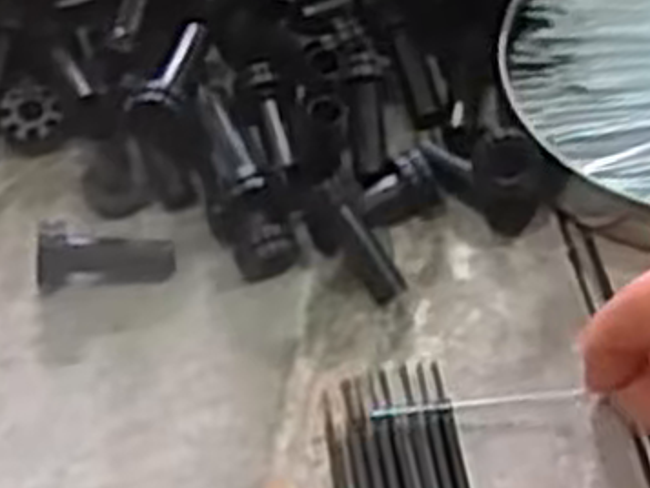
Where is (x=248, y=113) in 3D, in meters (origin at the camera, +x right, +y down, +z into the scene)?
(-0.022, -0.038, 0.407)

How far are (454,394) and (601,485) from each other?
4.5 cm

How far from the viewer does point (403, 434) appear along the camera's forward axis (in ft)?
1.217

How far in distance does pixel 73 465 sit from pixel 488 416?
11.0 cm

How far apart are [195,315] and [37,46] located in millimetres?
99

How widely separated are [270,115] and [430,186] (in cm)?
5.1

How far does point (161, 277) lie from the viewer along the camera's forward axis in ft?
1.287

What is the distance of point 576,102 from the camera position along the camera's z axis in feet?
1.344

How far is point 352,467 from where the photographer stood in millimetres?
366

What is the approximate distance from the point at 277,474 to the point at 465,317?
69 millimetres

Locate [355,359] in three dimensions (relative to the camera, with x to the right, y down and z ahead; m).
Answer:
(0.008, 0.031, 0.382)

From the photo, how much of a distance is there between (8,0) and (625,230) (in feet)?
0.649

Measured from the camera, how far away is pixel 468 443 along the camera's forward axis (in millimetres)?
370

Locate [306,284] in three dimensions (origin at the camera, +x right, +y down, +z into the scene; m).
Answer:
(-0.005, 0.011, 0.392)

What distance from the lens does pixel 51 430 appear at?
14.54 inches

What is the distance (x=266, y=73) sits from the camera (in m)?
0.408

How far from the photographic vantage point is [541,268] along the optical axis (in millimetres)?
399

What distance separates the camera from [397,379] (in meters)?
0.378
